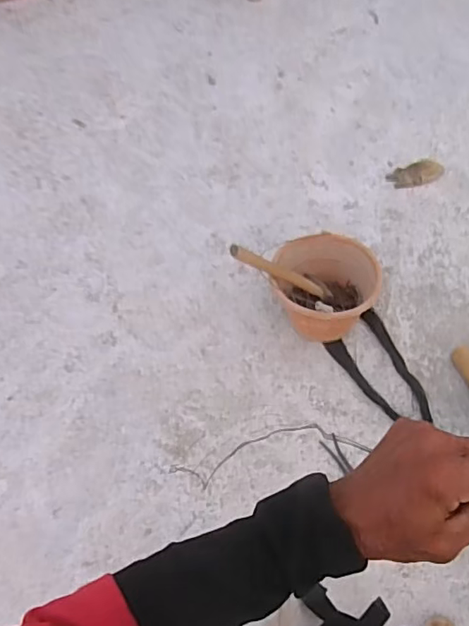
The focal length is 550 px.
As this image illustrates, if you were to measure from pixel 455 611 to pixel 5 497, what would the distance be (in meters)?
1.279

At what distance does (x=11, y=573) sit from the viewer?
4.862 ft

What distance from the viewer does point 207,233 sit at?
1.996 metres

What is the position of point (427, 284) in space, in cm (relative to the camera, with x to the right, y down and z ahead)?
(64.1, -9.4, 181.0)

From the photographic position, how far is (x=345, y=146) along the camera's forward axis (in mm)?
2168

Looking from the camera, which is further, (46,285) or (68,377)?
(46,285)

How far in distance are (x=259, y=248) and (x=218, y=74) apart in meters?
0.859

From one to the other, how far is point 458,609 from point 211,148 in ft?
5.767

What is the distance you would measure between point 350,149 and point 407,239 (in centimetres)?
44.6

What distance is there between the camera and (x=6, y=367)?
1.804m

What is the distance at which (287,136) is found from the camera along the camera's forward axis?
2213mm

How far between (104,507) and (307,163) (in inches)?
54.32

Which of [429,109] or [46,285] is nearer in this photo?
[46,285]

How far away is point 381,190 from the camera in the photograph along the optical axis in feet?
6.712

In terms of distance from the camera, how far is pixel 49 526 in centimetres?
153.3

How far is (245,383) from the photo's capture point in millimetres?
1676

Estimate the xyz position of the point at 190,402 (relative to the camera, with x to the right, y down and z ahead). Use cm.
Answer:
(-12.4, 26.9, 165.6)

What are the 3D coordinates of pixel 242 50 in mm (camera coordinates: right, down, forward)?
(59, -1022, 2475)

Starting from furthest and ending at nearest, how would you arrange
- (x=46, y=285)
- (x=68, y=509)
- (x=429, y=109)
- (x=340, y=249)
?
(x=429, y=109) → (x=46, y=285) → (x=340, y=249) → (x=68, y=509)

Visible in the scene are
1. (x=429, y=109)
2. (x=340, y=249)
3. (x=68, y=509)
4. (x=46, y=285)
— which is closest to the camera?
(x=68, y=509)

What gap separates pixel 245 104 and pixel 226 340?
1.038 metres

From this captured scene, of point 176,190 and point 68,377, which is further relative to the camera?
point 176,190

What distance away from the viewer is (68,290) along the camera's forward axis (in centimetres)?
191.6
